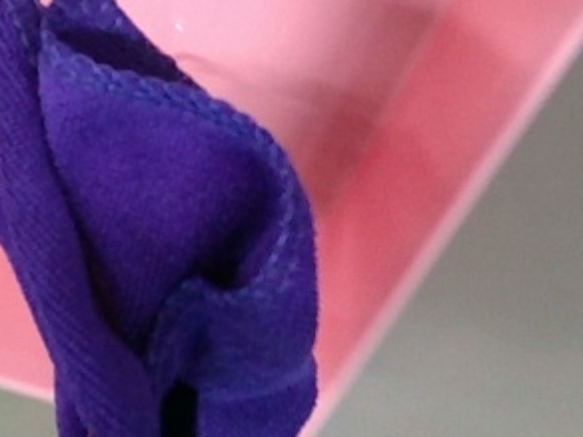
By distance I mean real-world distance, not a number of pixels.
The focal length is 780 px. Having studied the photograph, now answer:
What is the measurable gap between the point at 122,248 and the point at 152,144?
20 mm

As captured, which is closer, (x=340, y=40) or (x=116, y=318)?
(x=116, y=318)

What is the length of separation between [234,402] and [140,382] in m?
0.033

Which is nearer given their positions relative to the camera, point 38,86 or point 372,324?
point 38,86

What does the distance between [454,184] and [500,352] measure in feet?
0.737

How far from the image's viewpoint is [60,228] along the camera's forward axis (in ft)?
0.435

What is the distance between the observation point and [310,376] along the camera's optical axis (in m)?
0.171

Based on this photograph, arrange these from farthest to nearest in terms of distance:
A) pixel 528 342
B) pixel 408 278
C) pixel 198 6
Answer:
pixel 528 342
pixel 198 6
pixel 408 278

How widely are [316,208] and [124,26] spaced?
10.97 inches

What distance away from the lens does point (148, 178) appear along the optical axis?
0.459ft

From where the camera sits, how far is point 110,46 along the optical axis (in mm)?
147

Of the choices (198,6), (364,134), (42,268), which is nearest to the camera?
(42,268)

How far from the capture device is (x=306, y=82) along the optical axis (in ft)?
1.229

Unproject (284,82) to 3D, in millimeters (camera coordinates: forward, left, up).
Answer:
(374, 4, 66)

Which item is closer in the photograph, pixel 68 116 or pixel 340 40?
pixel 68 116

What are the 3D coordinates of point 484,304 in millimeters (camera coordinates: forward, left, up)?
(473, -111, -49)

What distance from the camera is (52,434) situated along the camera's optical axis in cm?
55.8

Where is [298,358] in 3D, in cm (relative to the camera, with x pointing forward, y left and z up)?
(16.0, -0.1, -2.8)

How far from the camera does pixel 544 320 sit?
1.580ft

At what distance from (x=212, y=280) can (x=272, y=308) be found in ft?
0.041

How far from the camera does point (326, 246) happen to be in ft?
1.359

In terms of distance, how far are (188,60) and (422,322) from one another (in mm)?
221

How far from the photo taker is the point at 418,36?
361 mm
